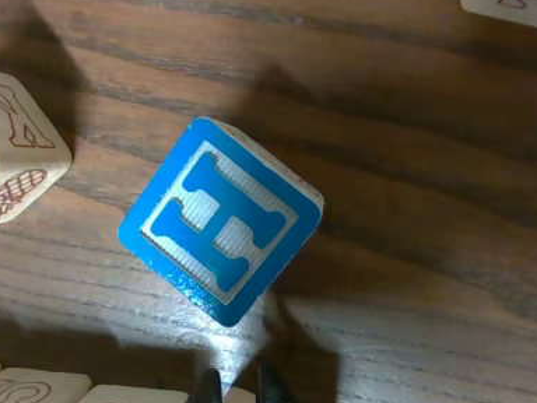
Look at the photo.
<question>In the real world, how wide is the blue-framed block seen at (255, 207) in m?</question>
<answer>About 0.03 meters</answer>
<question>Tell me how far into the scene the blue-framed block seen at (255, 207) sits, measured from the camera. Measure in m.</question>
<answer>About 0.08 meters</answer>
